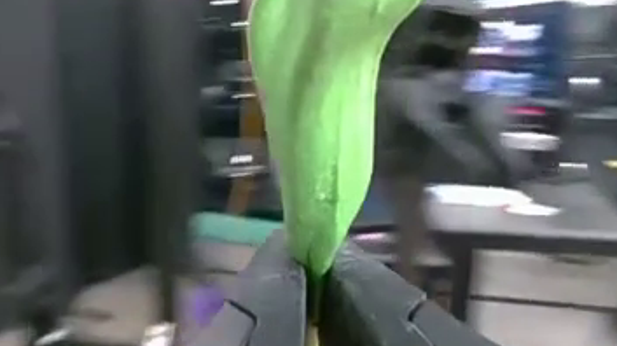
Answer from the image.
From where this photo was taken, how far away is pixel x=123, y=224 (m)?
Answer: 3.13 m.
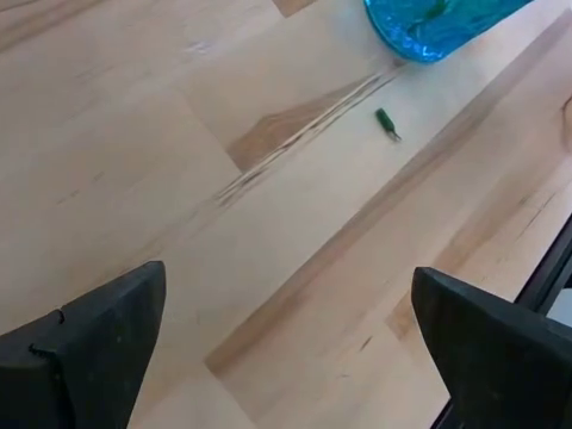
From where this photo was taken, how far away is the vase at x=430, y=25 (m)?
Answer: 0.19 m.
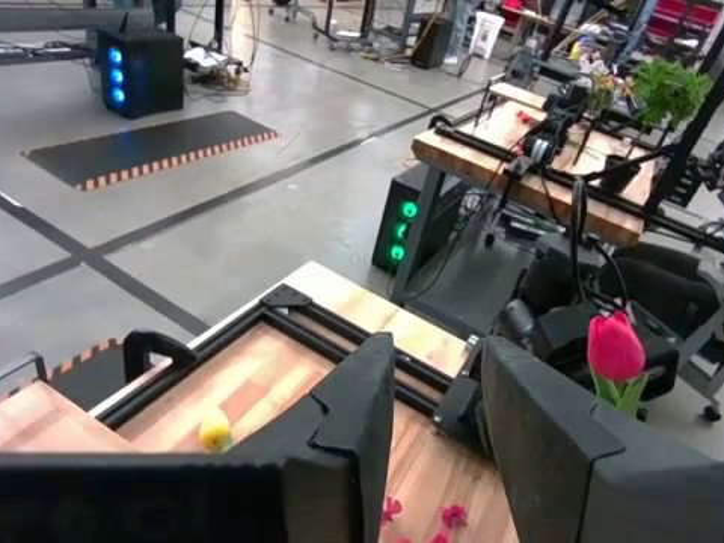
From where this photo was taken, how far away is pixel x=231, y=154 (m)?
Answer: 3.21 m.
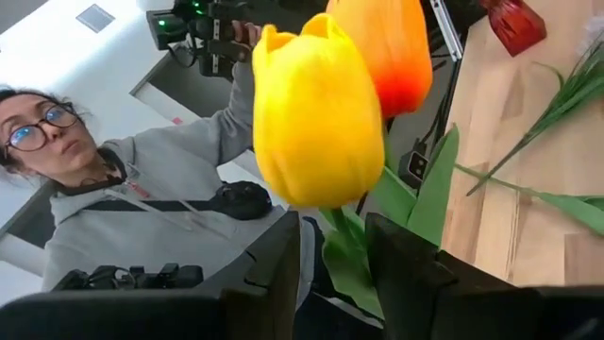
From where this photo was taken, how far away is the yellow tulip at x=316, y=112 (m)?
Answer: 0.08 m.
